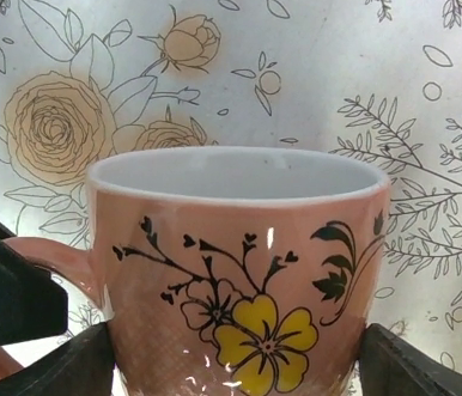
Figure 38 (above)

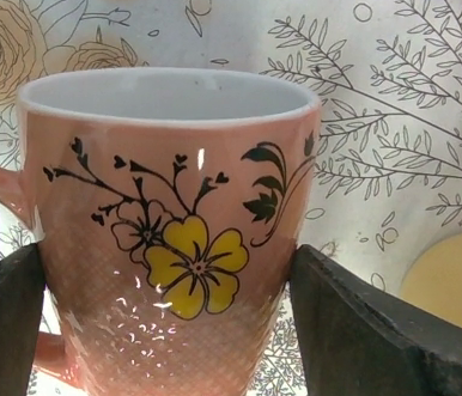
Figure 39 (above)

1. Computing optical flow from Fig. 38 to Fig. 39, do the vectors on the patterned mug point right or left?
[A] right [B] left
[B]
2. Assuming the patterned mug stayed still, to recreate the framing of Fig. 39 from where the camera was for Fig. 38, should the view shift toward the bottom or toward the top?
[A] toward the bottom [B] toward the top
[A]
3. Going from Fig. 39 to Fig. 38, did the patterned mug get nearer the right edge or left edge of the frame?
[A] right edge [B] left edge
[A]
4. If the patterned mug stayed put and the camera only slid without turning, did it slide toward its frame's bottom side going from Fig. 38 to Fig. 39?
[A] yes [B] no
[A]
